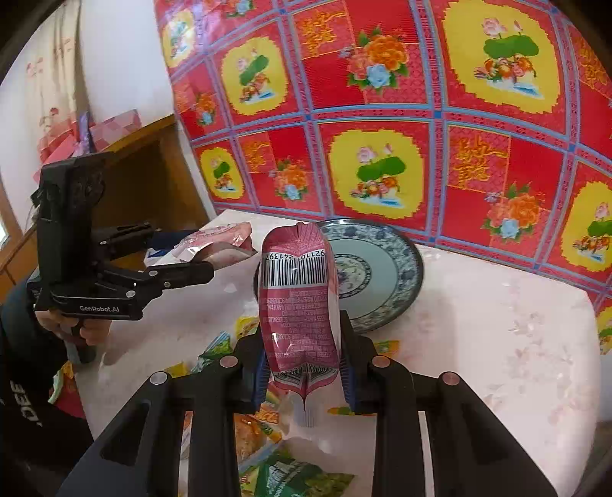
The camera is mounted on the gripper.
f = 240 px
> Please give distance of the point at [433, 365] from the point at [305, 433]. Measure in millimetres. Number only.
108
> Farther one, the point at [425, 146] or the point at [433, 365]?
point at [425, 146]
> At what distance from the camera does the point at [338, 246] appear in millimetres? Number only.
282
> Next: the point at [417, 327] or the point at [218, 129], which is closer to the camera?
point at [417, 327]
